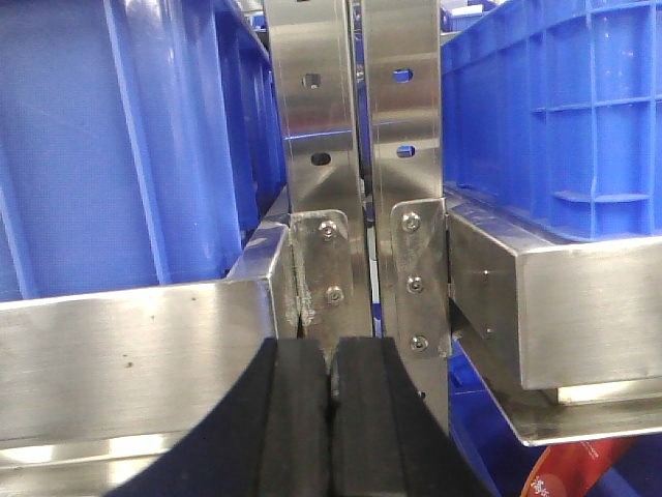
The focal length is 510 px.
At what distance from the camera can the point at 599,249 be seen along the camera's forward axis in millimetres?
242

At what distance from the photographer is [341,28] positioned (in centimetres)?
31.5

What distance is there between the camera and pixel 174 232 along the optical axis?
26.8cm

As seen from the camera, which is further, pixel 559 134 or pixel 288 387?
pixel 559 134

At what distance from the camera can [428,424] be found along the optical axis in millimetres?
82

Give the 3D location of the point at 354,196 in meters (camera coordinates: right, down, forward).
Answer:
(0.025, -0.021, 0.352)

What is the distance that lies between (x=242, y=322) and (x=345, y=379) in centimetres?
15.2

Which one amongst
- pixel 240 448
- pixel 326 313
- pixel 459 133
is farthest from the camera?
pixel 459 133

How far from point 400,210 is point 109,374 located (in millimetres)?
204

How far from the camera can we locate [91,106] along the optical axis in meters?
0.25

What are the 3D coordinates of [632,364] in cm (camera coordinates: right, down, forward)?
(15.4, 6.8, 25.4)

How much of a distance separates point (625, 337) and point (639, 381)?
0.100 feet

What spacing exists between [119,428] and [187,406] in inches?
1.38

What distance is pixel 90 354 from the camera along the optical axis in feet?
0.79

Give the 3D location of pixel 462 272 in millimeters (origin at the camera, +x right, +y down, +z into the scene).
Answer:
(96, 31, 341)

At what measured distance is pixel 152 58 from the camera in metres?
0.25

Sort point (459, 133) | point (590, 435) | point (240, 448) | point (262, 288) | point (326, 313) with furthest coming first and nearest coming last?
point (459, 133) > point (326, 313) > point (590, 435) > point (262, 288) > point (240, 448)

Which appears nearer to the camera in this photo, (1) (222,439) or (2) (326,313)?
(1) (222,439)

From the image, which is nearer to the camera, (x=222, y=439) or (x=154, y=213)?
(x=222, y=439)

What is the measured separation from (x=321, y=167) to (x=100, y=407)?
191 millimetres

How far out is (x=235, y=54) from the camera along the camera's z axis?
0.34 m

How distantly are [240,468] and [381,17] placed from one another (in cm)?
29.4

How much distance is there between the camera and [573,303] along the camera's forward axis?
0.809 ft
